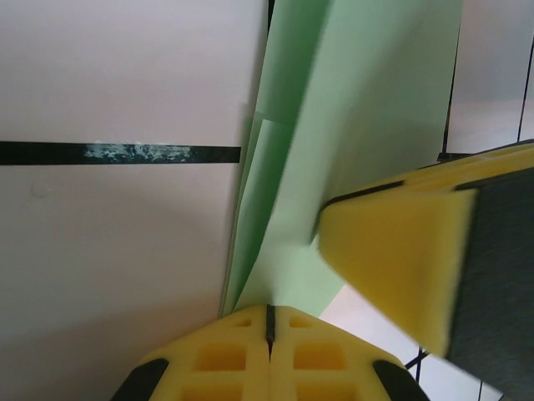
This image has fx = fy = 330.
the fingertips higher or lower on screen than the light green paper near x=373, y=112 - lower
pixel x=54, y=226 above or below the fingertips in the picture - above
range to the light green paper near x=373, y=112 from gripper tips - 73 millimetres
